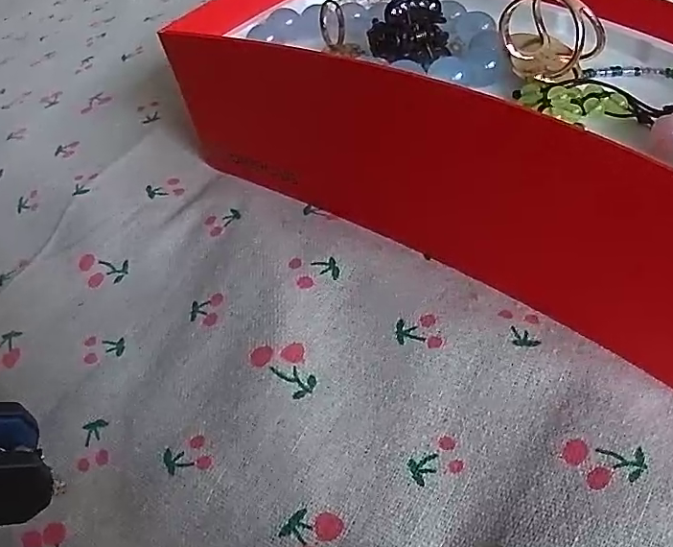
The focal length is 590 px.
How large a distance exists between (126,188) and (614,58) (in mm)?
165

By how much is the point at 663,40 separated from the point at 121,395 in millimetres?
189

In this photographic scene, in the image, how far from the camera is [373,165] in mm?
151

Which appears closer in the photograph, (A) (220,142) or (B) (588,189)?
(B) (588,189)

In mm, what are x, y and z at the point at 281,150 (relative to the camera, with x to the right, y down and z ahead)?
(-16, -37, 173)

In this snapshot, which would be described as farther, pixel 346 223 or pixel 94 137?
pixel 94 137

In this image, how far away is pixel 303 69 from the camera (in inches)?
5.61

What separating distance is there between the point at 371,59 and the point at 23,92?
205 millimetres

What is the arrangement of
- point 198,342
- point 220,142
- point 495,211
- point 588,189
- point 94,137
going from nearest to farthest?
1. point 588,189
2. point 495,211
3. point 198,342
4. point 220,142
5. point 94,137

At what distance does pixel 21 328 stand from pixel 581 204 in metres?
0.160

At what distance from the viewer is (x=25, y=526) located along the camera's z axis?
0.124 metres

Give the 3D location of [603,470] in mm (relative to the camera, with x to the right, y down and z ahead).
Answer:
(57, 39, 112)

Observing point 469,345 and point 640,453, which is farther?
point 469,345

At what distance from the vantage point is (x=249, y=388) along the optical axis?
141 millimetres

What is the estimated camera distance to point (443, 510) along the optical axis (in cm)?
11.4

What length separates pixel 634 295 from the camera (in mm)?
116

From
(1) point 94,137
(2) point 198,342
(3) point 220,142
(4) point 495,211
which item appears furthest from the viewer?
(1) point 94,137

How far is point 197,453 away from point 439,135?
0.091 m

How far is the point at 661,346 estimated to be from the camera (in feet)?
0.387

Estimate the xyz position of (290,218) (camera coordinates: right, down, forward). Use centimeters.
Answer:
(-1.3, -1.7, 17.7)

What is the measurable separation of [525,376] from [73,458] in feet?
0.377

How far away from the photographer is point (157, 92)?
237 millimetres

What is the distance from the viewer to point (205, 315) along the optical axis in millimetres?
160
